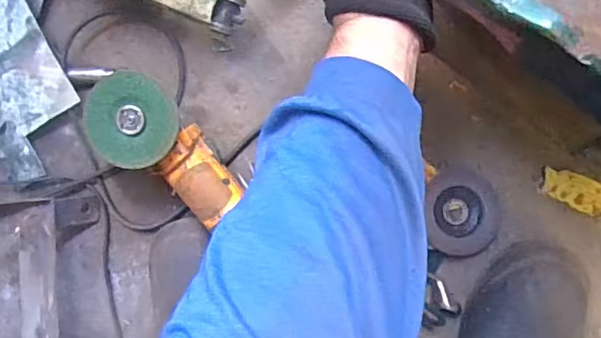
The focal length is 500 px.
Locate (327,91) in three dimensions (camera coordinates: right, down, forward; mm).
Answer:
(15, -45, 293)

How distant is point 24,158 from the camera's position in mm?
595

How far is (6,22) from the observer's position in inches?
21.81

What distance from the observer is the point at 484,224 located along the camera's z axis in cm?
59.4

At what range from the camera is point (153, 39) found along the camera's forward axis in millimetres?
579

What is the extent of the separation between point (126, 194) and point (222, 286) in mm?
416

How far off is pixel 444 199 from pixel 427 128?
0.081 meters

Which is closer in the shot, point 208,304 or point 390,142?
point 208,304

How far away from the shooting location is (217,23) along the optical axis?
517 mm

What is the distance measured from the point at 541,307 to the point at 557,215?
10.9 centimetres

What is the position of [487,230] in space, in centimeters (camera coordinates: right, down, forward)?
(20.7, 6.8, 59.5)

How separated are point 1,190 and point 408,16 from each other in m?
0.544

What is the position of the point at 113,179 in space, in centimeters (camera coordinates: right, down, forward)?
(-23.1, 1.2, 60.1)

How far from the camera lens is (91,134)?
0.501m

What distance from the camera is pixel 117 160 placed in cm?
50.2

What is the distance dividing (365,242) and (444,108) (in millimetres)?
370

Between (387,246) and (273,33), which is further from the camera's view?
(273,33)

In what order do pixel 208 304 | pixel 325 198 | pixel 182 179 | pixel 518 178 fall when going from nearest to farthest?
pixel 208 304 < pixel 325 198 < pixel 182 179 < pixel 518 178

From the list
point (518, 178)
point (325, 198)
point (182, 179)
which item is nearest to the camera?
point (325, 198)

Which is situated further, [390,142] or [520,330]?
[520,330]

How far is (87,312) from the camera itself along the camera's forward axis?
63.2 cm

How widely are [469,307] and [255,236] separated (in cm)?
43.3

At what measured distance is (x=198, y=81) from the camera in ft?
1.915
